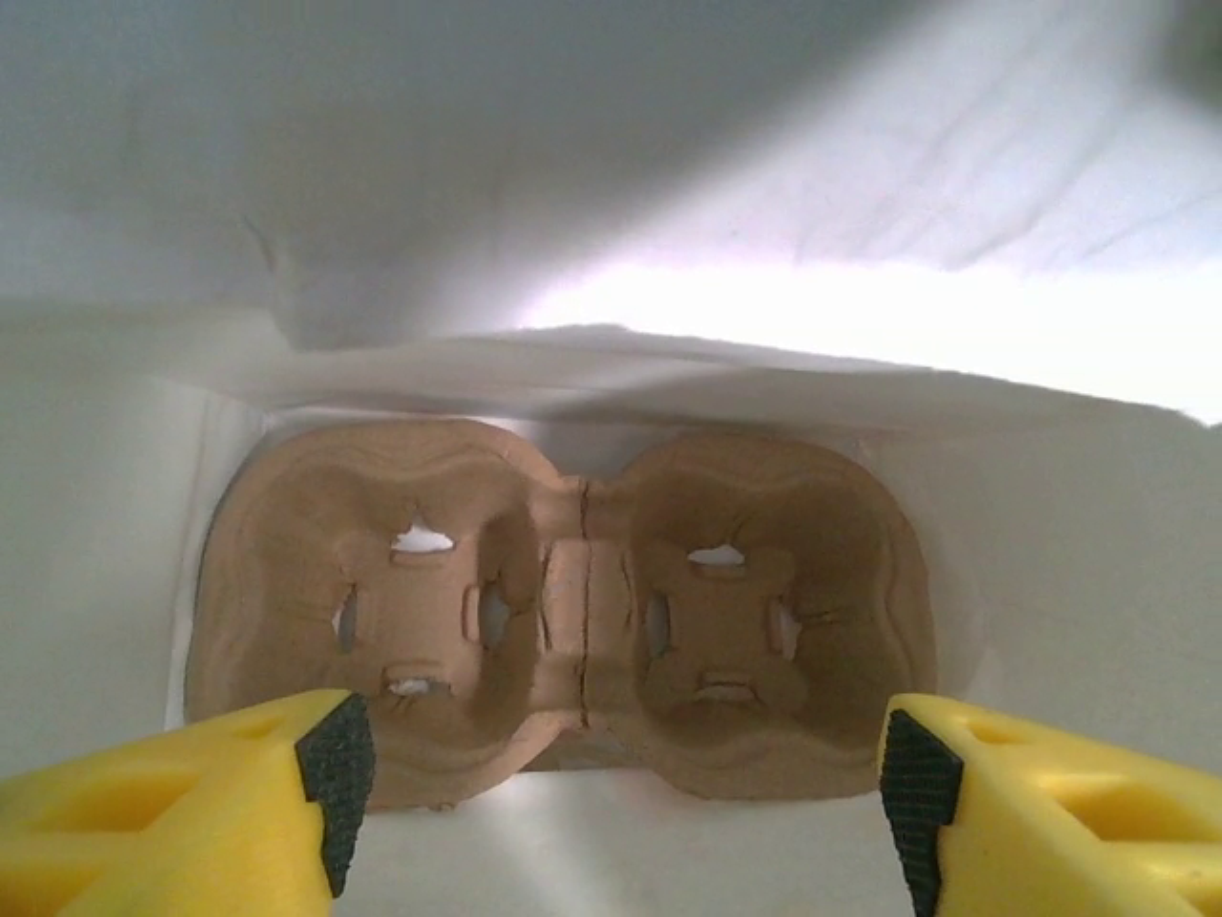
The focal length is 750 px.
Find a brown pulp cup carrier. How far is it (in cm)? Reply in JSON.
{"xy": [753, 696], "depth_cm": 25.1}
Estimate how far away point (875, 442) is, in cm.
26.3
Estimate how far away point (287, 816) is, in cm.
7.4
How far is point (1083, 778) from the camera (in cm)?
6.8
